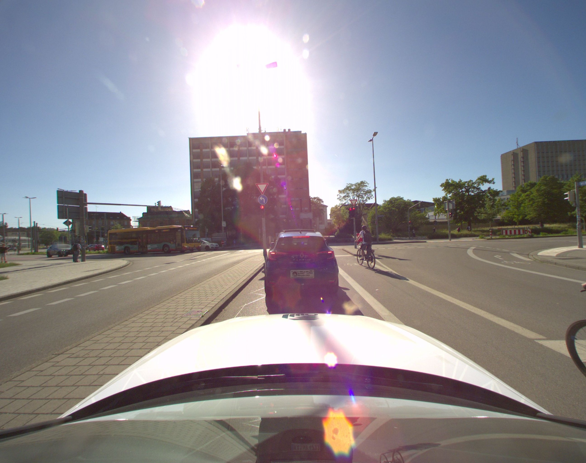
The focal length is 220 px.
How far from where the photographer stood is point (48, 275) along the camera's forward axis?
36.0 feet

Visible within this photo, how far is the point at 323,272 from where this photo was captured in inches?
194

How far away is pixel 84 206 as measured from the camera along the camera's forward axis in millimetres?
19701

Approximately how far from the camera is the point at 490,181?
43287 millimetres

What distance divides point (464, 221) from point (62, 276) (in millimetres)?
61461

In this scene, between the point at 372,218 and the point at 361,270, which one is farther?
the point at 372,218

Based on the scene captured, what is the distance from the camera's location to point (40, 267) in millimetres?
15340

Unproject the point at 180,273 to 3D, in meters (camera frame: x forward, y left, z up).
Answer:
(9.03, 4.80, -1.78)

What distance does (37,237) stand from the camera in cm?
5365

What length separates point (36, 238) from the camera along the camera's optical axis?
49420 mm

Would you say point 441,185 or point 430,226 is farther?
point 430,226

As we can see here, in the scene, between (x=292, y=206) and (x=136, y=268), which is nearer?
(x=136, y=268)

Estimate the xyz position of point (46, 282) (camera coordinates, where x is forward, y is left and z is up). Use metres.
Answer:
(8.59, 9.82, -2.01)

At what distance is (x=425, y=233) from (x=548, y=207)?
87.1 feet

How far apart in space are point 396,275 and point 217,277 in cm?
591

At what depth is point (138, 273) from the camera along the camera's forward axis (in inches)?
393

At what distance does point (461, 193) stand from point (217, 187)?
175 feet

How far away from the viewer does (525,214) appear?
4526 cm

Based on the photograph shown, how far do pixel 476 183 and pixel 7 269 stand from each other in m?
68.4

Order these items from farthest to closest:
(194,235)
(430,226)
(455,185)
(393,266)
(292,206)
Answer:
(292,206)
(430,226)
(455,185)
(194,235)
(393,266)

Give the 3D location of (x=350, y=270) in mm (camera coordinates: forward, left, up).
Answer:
(8489, -2060, -1531)

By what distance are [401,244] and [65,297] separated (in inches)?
844

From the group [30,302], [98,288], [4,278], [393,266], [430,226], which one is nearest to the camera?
[30,302]
